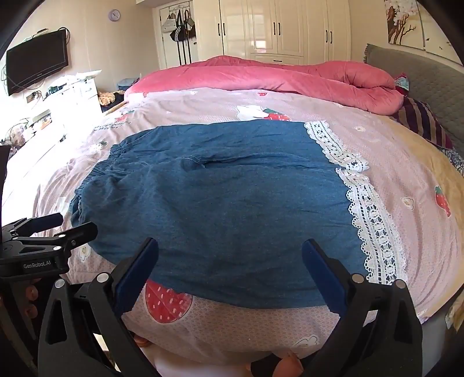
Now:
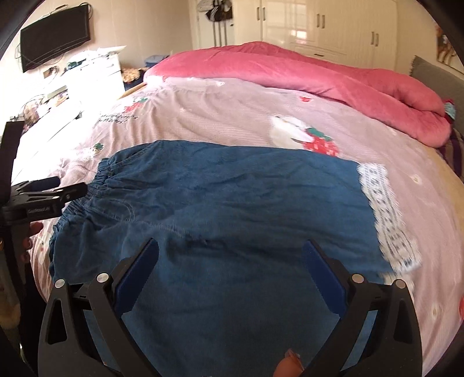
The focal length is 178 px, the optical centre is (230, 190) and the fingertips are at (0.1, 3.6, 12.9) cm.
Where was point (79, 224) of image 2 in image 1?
[103, 179]
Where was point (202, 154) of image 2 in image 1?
[192, 130]
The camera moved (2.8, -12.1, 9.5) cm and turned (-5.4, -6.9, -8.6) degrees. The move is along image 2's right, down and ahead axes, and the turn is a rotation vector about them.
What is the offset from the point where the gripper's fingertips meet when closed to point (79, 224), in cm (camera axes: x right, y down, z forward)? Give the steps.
In image 1: (103, 179)
Lens distortion: too large to triangulate
Depth ~ 17.8 cm
Right of the camera ~ -20.9 cm
Down from the camera ~ 4.6 cm
Offset = (right, down, depth) - fingertips = (-20.9, 4.6, 17.8) - (0.1, 3.6, 12.9) = (-21.0, 1.0, 4.9) cm
If I closed now, would that point be between the fingertips? no
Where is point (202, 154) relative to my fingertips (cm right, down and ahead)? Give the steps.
In image 1: (192, 130)
Lens distortion: too large to triangulate
Depth ~ 27.3 cm
Right of the camera ~ -4.3 cm
Down from the camera ~ -5.7 cm
Offset = (right, down, depth) - fingertips = (-4.3, -5.7, 27.3) - (0.1, 3.6, 12.9) = (-4.4, -9.3, 14.4) cm
If I closed now, would that point be between the fingertips? no
